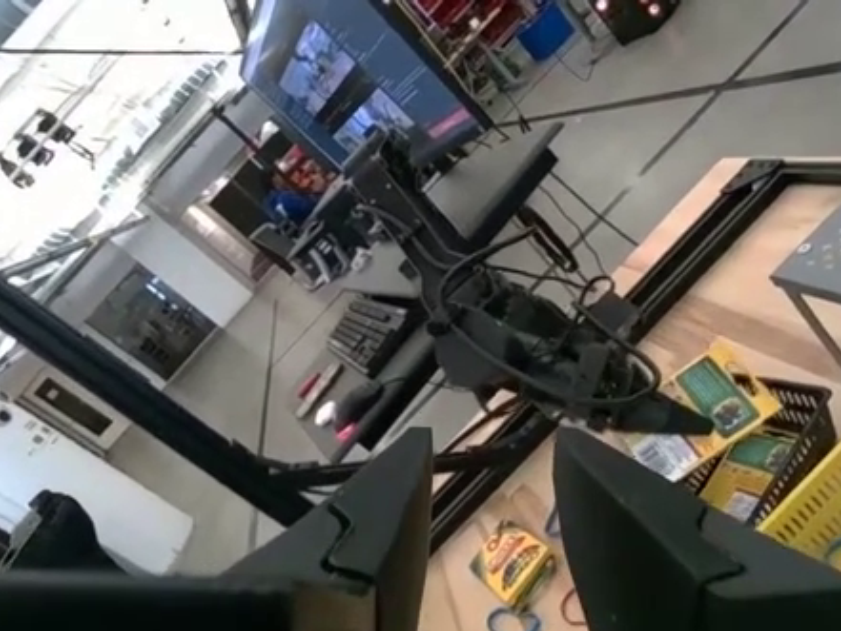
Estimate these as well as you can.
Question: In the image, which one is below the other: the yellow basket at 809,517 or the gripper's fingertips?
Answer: The yellow basket at 809,517.

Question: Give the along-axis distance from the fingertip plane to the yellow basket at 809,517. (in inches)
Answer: 10.9 inches.

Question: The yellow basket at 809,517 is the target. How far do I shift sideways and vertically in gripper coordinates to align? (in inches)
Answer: 10.2 inches right; 8.5 inches down.

